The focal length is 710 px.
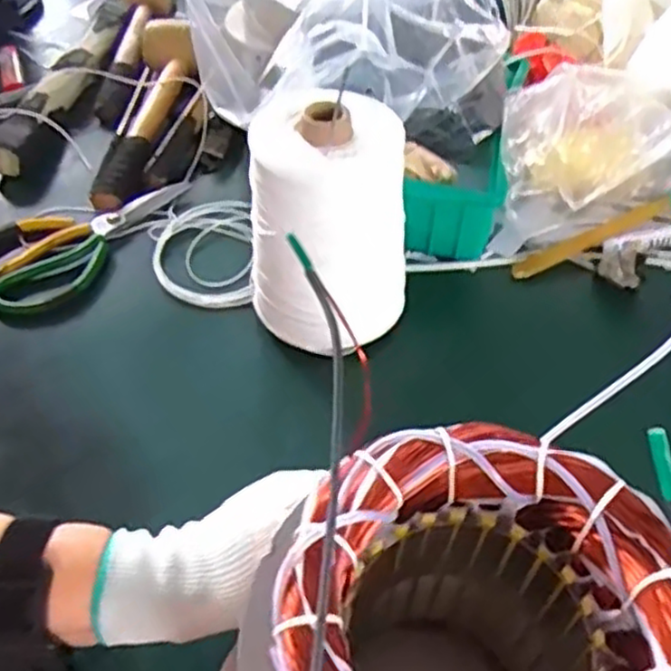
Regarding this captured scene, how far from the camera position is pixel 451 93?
0.569m

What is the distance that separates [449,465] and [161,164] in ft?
1.594

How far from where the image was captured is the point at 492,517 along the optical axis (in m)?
0.280

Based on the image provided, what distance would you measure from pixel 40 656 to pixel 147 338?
249 mm

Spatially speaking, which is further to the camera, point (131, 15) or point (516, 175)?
point (131, 15)

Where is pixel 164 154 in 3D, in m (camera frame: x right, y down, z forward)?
(-0.159, -0.168, 0.657)

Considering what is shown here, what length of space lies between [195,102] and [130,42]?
6.25 inches

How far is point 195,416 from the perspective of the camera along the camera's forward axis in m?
0.513

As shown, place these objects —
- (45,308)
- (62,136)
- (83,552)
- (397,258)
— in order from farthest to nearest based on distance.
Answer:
(62,136) > (45,308) > (397,258) > (83,552)

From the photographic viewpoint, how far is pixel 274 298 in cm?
50.9

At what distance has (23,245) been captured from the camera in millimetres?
602

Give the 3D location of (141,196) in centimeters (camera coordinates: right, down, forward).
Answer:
(-17.3, -12.4, 63.2)

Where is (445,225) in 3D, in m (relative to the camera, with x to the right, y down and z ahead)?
(0.090, -0.090, 0.576)

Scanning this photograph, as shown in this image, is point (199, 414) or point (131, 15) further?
point (131, 15)

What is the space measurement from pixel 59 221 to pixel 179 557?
38.0 cm

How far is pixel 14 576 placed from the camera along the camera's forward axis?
12.71 inches

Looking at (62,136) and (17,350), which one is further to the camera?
(62,136)

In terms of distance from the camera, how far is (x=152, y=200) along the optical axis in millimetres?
634

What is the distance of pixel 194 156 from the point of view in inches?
26.59

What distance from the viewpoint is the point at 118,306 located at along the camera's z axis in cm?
55.0

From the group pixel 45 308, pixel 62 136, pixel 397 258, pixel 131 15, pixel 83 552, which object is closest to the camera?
pixel 83 552

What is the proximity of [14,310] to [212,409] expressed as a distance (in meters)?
0.181

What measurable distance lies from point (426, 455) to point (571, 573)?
0.237 ft
